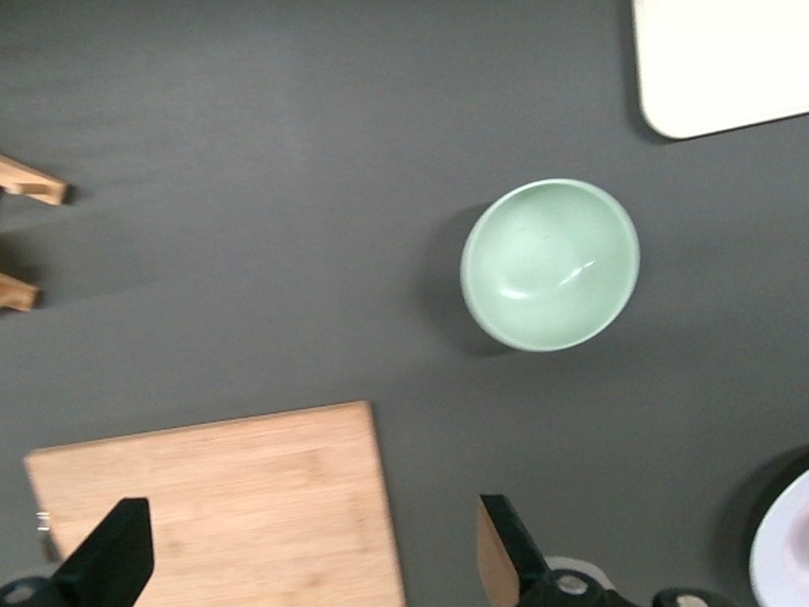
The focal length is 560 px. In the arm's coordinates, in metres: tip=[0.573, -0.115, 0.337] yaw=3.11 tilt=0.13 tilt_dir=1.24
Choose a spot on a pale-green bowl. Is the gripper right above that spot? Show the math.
Pale-green bowl: pixel (551, 255)
Where the gripper would land: (355, 308)
Offset right in the image ≈ 0.169 m
Offset up in the image ≈ 0.046 m
Image right, in the arm's axes = (cos(yaw), sin(yaw)) = (cos(3.11), sin(3.11)) = (-1.000, 0.032)
Image up, in the arm's axes = (-sin(yaw), cos(yaw)) = (-0.032, -1.000)
Move = offset right × image right + offset up × image up = 0.169 × (-1.000, 0.032) + 0.046 × (-0.032, -1.000) = (-0.170, -0.041) m
Target = tip + move = (0.573, -0.115) + (-0.170, -0.041) = (0.403, -0.156) m
Length of the move = √((-0.170)² + (-0.041)²) = 0.175 m
Lined up (within 0.02 m)? 0.175 ≥ 0.02, so no
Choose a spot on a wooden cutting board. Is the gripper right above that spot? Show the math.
Wooden cutting board: pixel (271, 526)
Where the gripper would land: (355, 308)
Offset right in the image ≈ -0.083 m
Offset up in the image ≈ -0.213 m
Image right, in the arm's axes = (cos(yaw), sin(yaw)) = (cos(3.11), sin(3.11)) = (-1.000, 0.032)
Image up, in the arm's axes = (-sin(yaw), cos(yaw)) = (-0.032, -1.000)
Move = offset right × image right + offset up × image up = -0.083 × (-1.000, 0.032) + (-0.213) × (-0.032, -1.000) = (0.090, 0.210) m
Target = tip + move = (0.573, -0.115) + (0.090, 0.210) = (0.663, 0.095) m
Length of the move = √(0.090² + 0.210²) = 0.228 m
Lined up (within 0.02 m)? 0.228 ≥ 0.02, so no
